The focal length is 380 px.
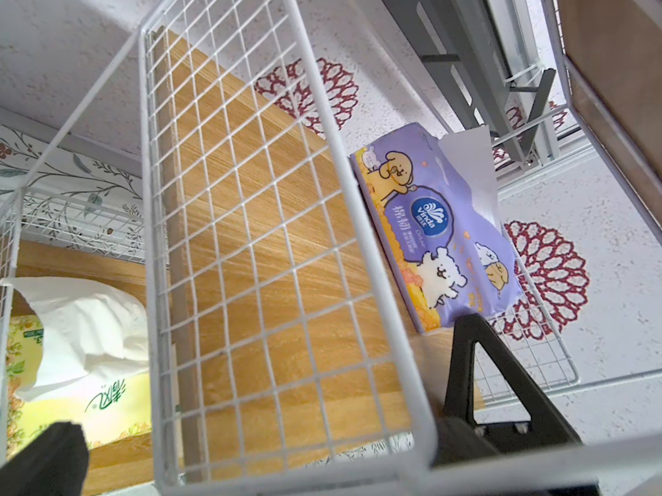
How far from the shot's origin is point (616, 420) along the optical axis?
2.342ft

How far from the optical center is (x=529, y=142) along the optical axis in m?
0.517

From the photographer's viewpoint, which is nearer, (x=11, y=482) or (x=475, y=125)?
(x=11, y=482)

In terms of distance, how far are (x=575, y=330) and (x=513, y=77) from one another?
18.30 inches

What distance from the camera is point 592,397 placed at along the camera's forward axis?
0.731 meters

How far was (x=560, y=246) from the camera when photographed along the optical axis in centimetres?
78.7

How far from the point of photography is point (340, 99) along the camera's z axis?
508 millimetres

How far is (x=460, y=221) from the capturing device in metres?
0.278

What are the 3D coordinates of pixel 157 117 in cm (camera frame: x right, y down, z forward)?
(-7.6, -5.3, 15.3)

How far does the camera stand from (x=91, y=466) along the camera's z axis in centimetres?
27.8

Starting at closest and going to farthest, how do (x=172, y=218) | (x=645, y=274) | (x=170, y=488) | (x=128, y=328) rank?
1. (x=170, y=488)
2. (x=172, y=218)
3. (x=128, y=328)
4. (x=645, y=274)

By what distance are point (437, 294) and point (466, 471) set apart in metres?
0.201

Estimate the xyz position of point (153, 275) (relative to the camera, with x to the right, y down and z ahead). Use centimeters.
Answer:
(-6.3, 0.9, 12.6)

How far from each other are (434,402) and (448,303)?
0.058 m

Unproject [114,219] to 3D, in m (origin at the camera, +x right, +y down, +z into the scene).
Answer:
(-0.236, -0.029, 0.379)

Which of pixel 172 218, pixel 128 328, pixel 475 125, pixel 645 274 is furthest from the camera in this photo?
pixel 645 274

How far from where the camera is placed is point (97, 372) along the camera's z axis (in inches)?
9.36

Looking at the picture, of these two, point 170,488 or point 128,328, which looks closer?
point 170,488

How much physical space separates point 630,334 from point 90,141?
0.858 m

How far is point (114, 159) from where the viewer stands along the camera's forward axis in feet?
1.359

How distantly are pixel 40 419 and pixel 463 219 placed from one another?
30.3cm

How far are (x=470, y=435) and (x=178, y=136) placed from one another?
0.139m

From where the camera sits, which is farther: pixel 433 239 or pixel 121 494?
pixel 121 494
